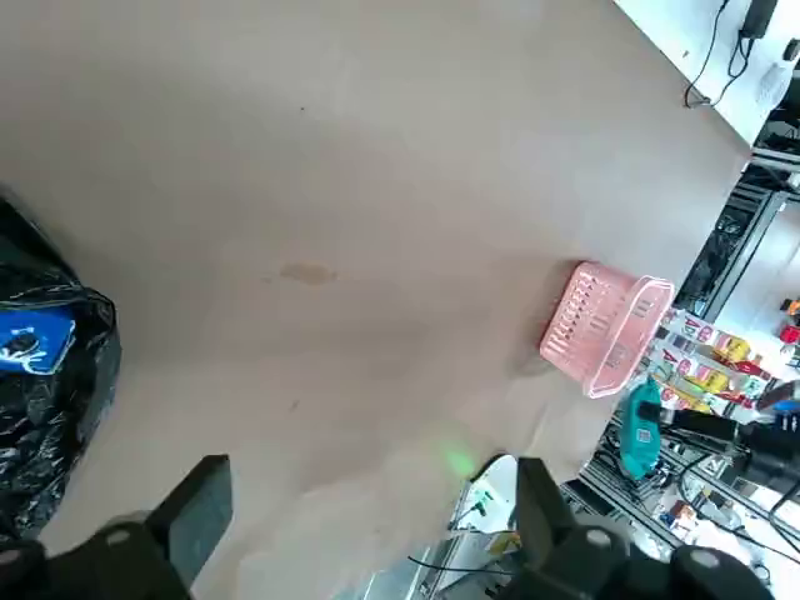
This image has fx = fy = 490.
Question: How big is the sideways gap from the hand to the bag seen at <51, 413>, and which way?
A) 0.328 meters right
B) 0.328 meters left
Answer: B)

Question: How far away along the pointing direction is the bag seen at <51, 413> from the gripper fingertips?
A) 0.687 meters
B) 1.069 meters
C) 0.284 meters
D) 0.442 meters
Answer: C)

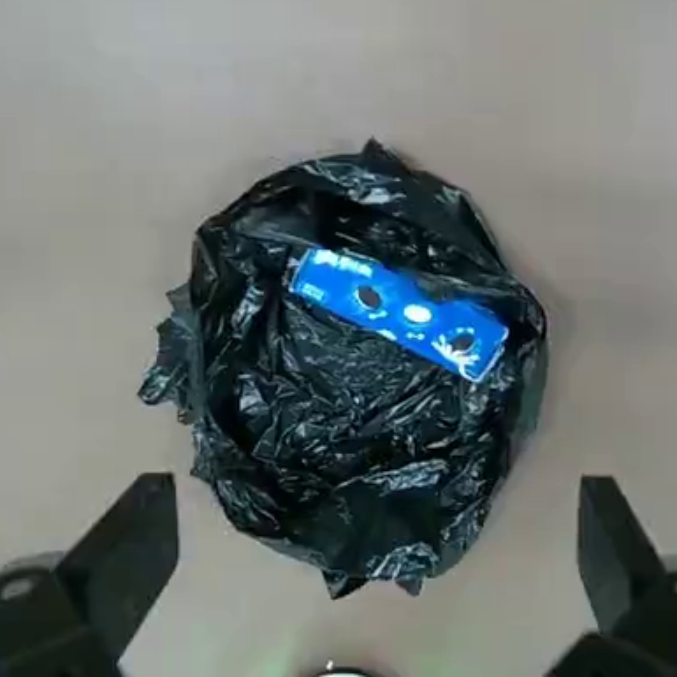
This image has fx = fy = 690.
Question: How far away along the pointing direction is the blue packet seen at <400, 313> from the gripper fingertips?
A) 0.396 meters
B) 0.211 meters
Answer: A)

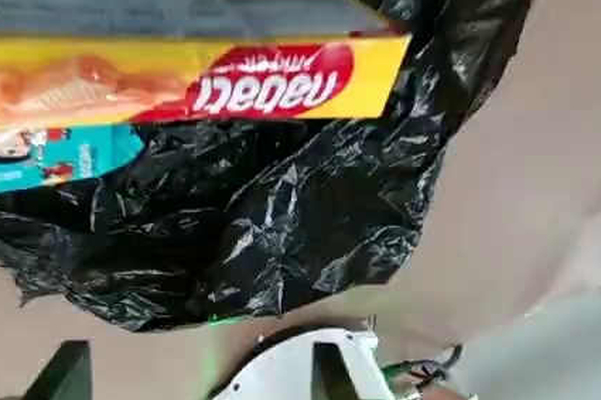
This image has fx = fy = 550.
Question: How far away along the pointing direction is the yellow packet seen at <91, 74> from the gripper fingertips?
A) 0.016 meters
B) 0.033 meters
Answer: A)

